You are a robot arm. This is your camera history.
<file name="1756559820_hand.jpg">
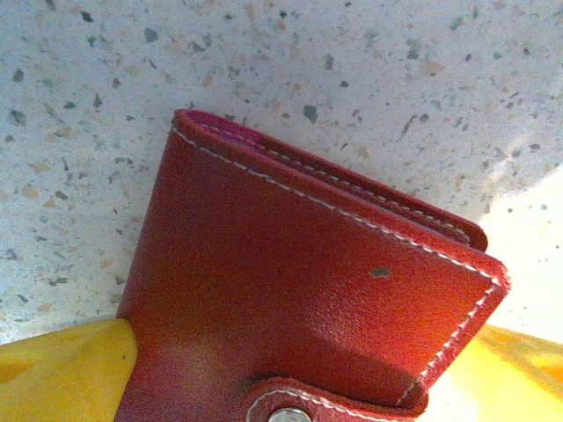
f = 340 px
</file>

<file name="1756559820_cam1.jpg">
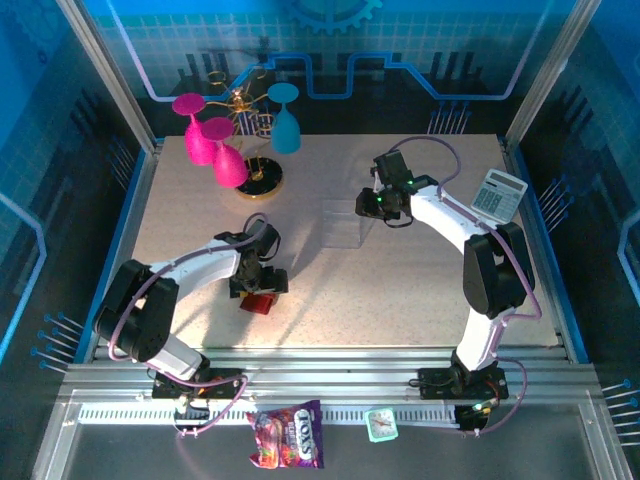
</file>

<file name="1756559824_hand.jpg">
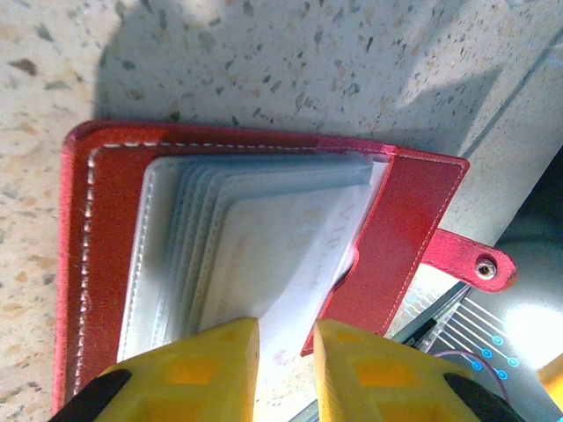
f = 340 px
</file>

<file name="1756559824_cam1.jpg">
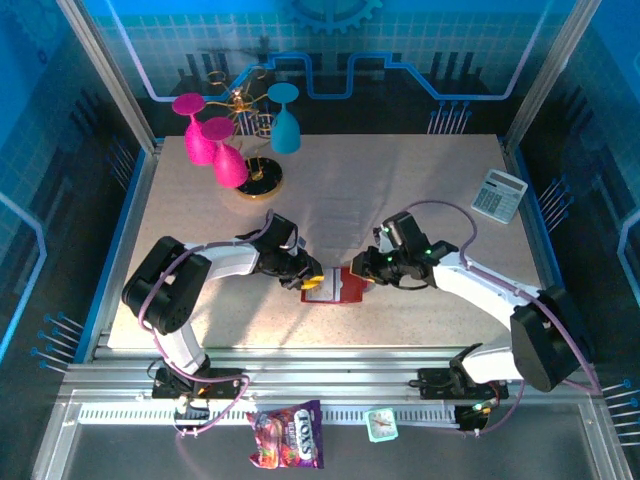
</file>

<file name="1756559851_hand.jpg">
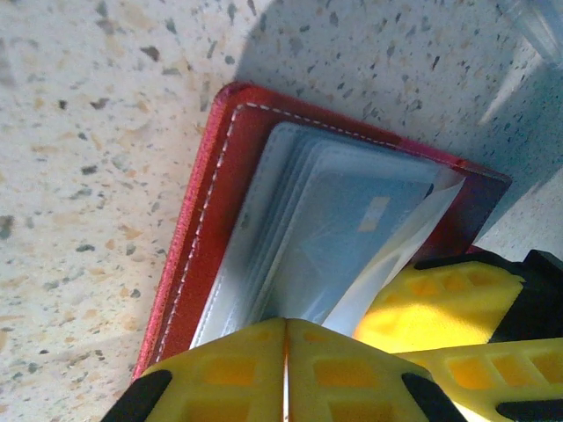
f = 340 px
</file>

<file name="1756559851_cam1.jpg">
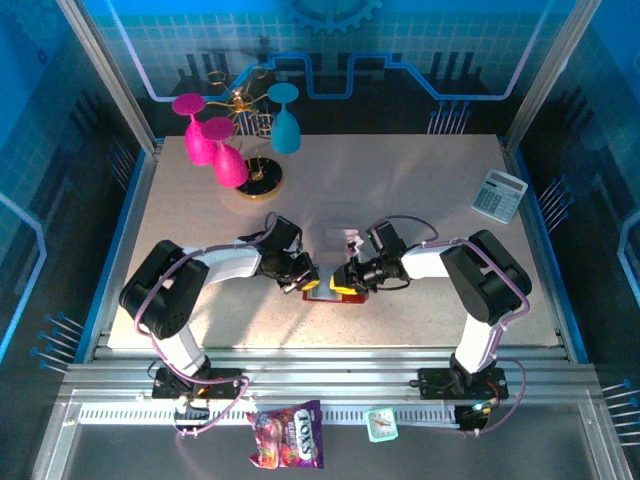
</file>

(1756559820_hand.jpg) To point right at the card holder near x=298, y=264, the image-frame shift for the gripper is up.
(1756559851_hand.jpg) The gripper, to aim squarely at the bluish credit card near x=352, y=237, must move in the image up.
